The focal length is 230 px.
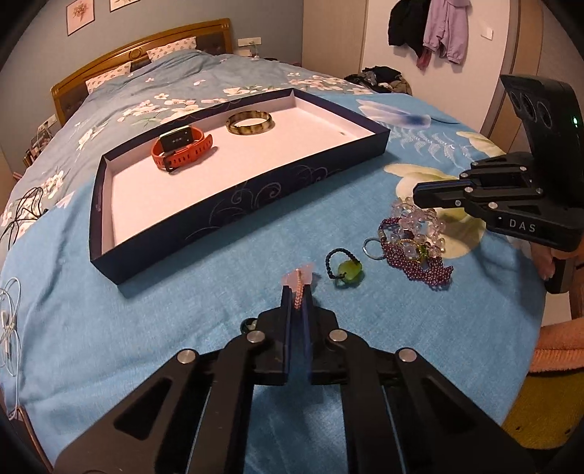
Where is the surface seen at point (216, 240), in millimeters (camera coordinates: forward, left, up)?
(155, 56, -4)

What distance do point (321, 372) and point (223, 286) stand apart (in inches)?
3.44

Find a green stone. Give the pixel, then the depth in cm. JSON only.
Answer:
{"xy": [345, 268], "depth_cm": 13.5}

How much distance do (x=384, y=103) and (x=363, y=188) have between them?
305 mm

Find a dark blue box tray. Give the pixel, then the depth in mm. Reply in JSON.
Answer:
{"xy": [256, 197], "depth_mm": 163}

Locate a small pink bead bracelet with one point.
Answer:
[299,279]

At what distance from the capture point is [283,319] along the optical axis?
0.299 ft

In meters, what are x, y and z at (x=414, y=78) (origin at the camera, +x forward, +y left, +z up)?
(1.200, -0.897, 1.170)

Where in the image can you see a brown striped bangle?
(250, 122)

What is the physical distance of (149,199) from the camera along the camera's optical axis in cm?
18.1

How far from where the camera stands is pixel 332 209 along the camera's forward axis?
17.7cm

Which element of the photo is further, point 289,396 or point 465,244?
point 465,244

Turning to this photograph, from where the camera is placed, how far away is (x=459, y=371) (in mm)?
94

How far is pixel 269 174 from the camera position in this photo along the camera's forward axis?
15.5 cm

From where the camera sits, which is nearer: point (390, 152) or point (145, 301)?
point (145, 301)

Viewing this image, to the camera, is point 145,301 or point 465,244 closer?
point 145,301

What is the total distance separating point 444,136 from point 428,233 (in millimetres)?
272

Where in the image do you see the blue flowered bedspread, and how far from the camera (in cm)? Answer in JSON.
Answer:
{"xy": [183, 328], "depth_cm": 11.3}

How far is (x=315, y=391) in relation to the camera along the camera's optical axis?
0.096 metres

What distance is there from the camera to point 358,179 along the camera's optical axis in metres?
0.202

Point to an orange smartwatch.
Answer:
(181, 146)

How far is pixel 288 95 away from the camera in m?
0.305

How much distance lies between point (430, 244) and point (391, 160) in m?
0.123
